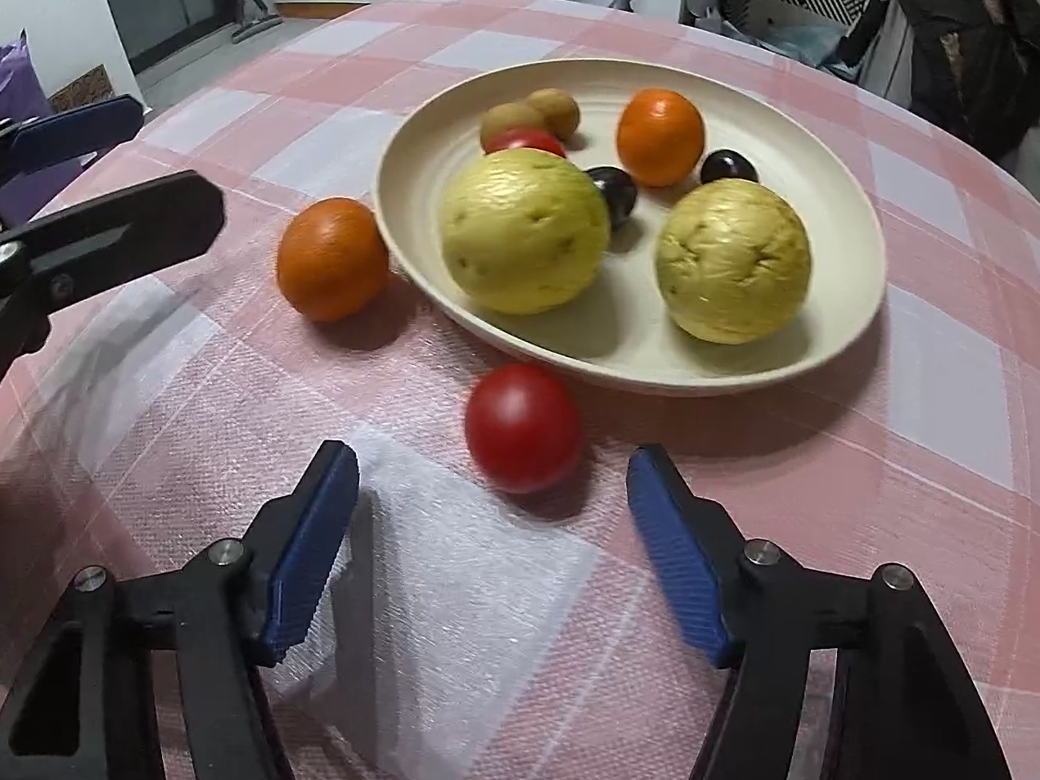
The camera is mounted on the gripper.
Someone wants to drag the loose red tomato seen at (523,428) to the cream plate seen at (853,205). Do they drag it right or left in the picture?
right
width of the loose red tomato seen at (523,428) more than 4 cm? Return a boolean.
false
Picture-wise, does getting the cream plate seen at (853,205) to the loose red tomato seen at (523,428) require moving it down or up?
down
